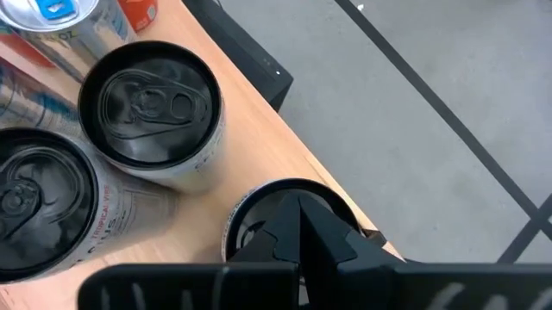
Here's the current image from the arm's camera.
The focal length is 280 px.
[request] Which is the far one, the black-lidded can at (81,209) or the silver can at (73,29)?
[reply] I'd go with the silver can.
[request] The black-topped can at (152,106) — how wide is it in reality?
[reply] 5.7 cm, roughly.
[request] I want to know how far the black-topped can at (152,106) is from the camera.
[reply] Somewhere near 11.4 cm.
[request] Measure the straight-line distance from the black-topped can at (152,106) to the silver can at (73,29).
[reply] ~7.0 cm
